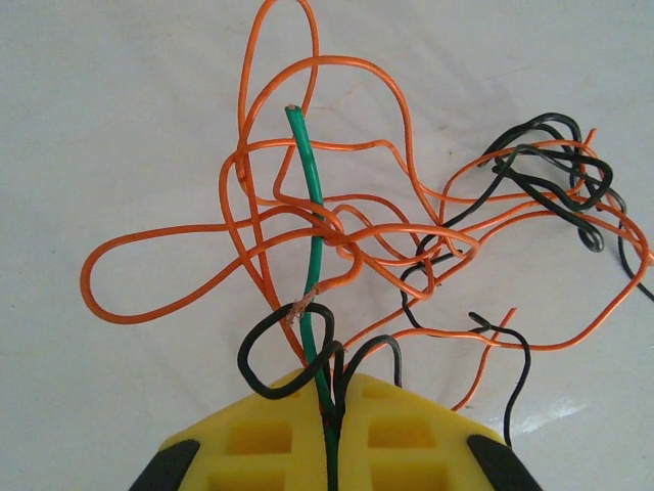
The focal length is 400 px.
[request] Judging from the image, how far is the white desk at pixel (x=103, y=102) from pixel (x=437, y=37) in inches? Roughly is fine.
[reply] around 6 inches
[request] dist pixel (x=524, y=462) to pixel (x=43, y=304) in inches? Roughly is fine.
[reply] around 8 inches
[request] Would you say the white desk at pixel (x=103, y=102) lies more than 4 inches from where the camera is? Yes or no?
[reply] yes
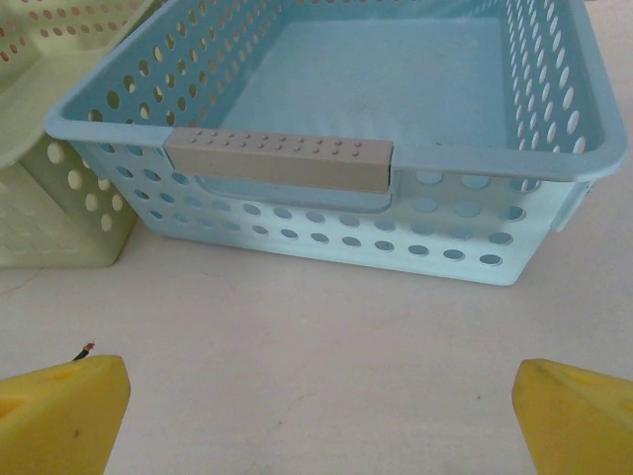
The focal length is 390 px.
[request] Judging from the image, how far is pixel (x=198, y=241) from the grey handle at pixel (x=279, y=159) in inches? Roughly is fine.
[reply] around 4 inches
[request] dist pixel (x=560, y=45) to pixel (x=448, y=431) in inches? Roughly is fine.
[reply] around 6 inches
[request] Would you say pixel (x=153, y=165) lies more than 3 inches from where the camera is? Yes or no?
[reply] yes
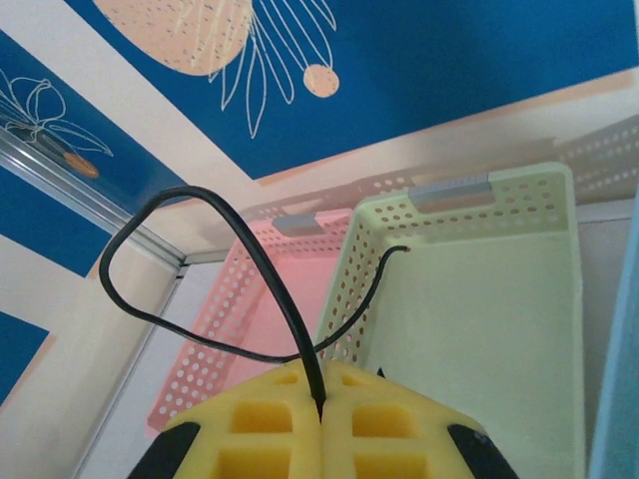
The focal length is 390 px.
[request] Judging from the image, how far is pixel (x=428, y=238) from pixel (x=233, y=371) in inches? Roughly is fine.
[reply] around 12 inches
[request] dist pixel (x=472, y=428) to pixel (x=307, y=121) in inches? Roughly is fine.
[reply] around 15 inches
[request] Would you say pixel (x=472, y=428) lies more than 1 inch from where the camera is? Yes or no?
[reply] yes
